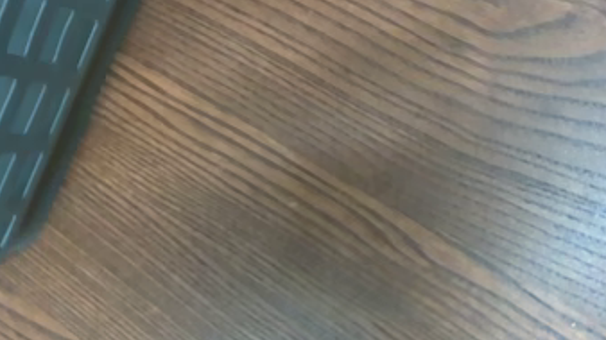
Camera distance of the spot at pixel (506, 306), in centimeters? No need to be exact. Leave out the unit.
28

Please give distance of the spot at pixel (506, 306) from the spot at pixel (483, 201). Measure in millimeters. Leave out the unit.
53

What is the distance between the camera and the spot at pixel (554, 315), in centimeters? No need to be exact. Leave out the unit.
28

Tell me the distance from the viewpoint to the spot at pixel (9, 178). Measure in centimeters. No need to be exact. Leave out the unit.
28

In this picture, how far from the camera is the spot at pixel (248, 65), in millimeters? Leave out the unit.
315

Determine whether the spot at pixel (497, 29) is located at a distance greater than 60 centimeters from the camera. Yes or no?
No.

